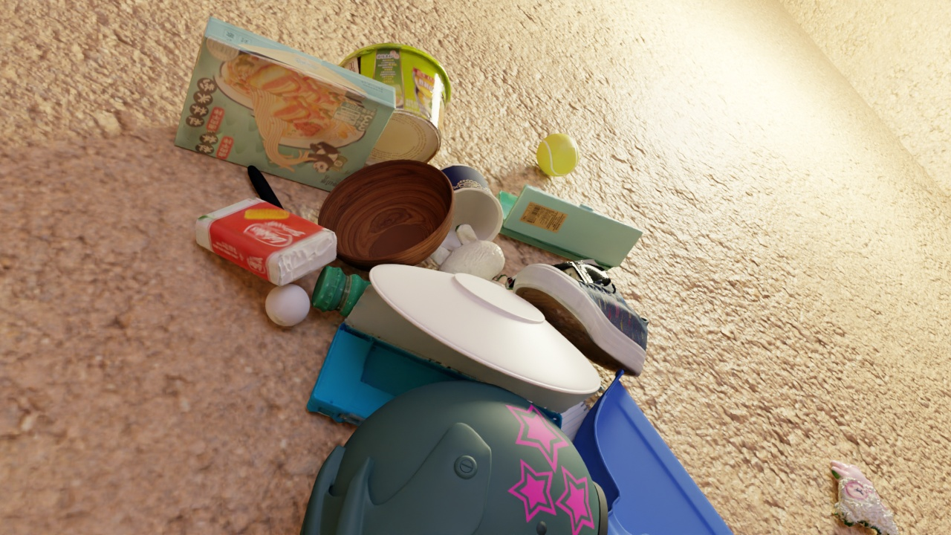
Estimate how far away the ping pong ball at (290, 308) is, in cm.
63.8
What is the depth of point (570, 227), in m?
0.879
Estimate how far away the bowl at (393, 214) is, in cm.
73.9
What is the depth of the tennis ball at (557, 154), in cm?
103.1
